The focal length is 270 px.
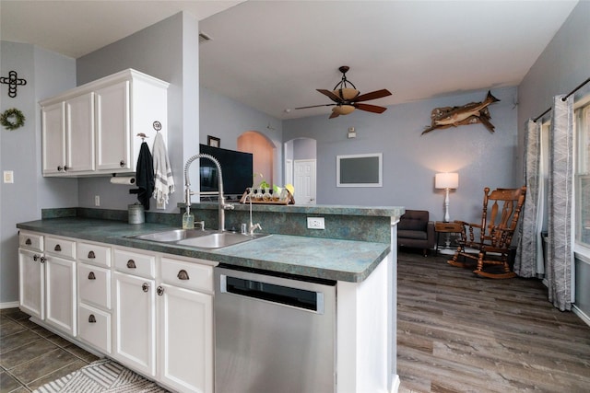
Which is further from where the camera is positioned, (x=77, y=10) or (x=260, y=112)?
(x=260, y=112)

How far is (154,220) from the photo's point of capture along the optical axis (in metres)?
2.42

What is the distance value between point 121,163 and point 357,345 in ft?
7.02

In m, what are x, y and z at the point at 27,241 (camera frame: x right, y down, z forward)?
(-2.27, 0.38, 2.30)

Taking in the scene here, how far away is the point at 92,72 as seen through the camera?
9.48 feet

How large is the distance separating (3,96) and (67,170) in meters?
1.07

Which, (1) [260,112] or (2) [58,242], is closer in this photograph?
(2) [58,242]

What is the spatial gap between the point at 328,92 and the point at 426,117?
2.73 metres

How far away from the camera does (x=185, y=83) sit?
2.29 m

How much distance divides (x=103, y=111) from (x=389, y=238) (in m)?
2.43

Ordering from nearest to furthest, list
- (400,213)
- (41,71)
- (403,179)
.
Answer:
(400,213) → (41,71) → (403,179)

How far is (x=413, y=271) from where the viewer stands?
12.9 feet

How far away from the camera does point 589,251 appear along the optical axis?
248cm

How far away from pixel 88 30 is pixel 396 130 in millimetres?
4982

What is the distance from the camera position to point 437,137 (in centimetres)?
519

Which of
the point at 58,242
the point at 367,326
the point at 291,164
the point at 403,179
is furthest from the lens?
the point at 291,164

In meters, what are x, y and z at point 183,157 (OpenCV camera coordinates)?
(-0.93, -0.33, 2.28)

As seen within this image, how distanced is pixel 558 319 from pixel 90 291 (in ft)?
12.6

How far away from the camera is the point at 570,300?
2.58m

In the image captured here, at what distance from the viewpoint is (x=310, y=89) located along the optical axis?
15.2ft

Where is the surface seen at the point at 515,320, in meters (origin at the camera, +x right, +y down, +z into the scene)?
(1.99, 1.12, 2.45)

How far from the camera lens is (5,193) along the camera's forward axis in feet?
8.68
